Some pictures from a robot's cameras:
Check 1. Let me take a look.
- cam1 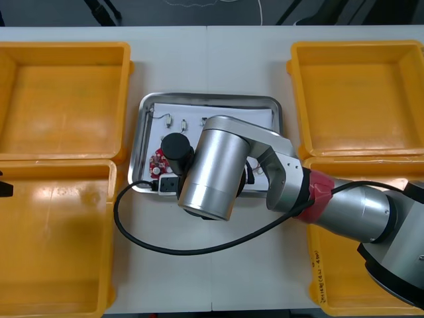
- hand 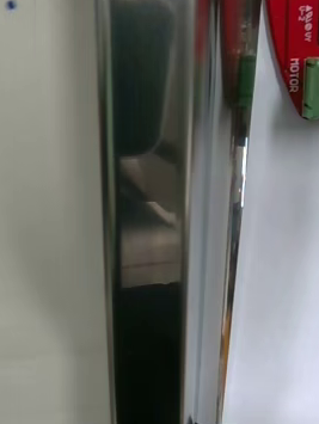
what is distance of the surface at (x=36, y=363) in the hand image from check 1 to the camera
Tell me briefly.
Close to 123mm.
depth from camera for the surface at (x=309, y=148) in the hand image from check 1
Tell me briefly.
Roughly 107mm.
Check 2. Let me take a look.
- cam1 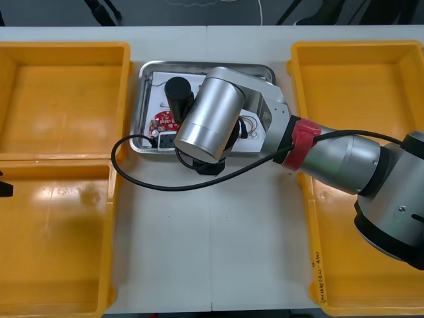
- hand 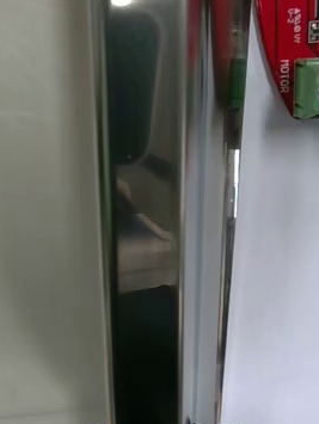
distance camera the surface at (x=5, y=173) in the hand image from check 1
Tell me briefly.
Roughly 106mm.
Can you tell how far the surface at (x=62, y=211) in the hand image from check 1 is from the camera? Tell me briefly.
It's 109mm away.
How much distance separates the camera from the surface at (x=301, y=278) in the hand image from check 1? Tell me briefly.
118mm or so.
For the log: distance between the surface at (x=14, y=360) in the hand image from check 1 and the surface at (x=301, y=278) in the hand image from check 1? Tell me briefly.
That's roughly 76mm.
